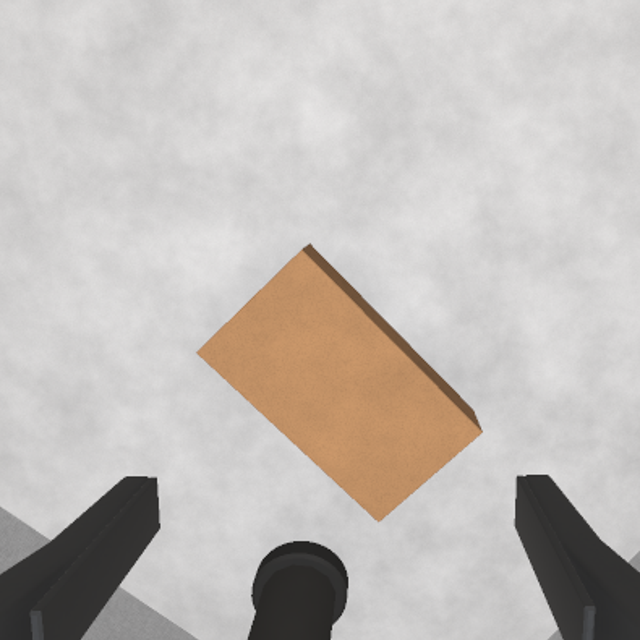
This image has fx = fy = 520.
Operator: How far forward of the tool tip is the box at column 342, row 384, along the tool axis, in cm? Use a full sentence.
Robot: The box at column 342, row 384 lies ahead of the gripper tips, along the gripper axis, by 29.3 centimeters.
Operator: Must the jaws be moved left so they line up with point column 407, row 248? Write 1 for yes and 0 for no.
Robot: 0
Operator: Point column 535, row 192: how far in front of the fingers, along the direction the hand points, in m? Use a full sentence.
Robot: The approach depth from the fingertips to point column 535, row 192 is about 0.332 meters.
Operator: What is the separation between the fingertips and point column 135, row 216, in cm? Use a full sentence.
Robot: The gap from the gripper tips to point column 135, row 216 is around 39.2 centimeters.
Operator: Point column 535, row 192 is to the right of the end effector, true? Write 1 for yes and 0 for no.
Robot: 1
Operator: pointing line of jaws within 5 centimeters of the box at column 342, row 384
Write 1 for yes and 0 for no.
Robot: 0
